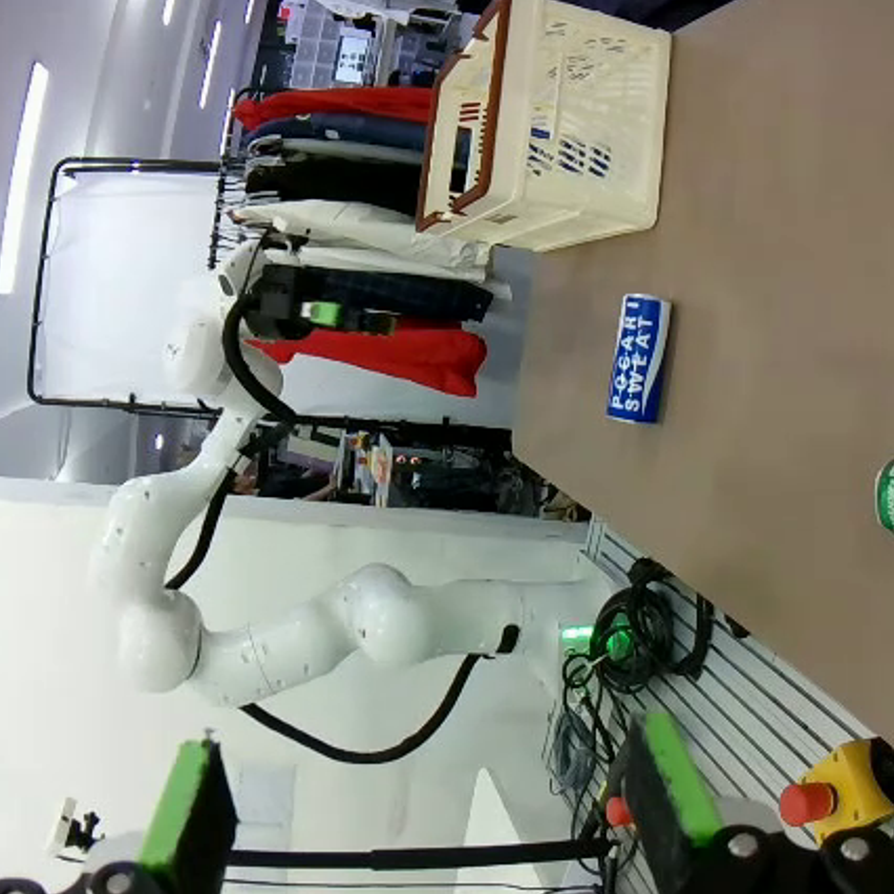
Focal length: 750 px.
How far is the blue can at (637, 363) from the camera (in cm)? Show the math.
Actual span: about 12.8 cm
Opposite edges: (631, 420), (646, 297)
Apparent span = sqrt((646 - 631)^2 + (420 - 297)^2) = 124 px
Depth = focal length * actual span / apparent span = 750 * 12.8 / 124 = 77.4 cm
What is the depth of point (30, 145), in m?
2.67
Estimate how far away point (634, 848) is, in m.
0.98
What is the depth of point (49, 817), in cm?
193.3
